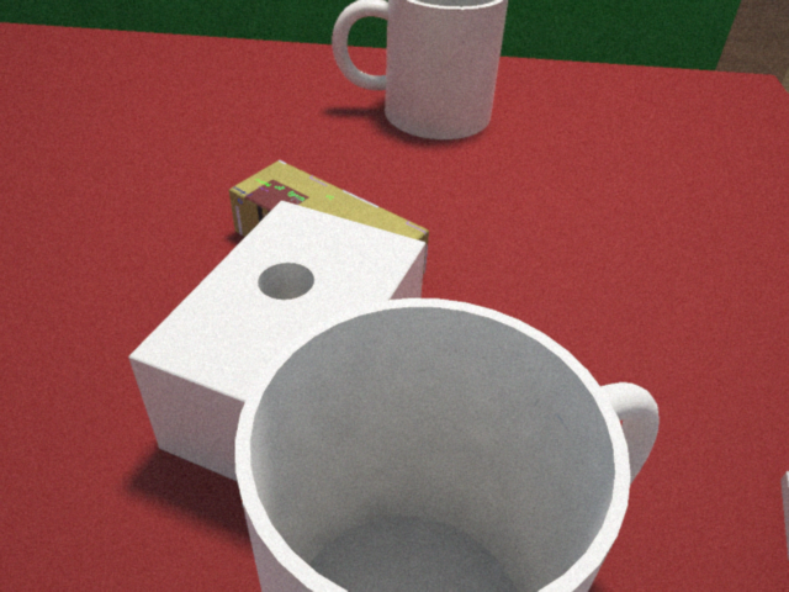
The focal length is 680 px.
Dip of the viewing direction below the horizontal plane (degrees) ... 43°
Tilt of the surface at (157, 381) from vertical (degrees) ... 0°
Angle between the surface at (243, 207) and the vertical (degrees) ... 0°
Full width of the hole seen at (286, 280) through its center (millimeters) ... 22 millimetres
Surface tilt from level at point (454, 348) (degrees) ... 90°
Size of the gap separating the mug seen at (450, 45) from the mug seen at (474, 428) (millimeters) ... 280 millimetres
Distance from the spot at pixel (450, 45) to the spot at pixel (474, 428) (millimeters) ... 286 millimetres
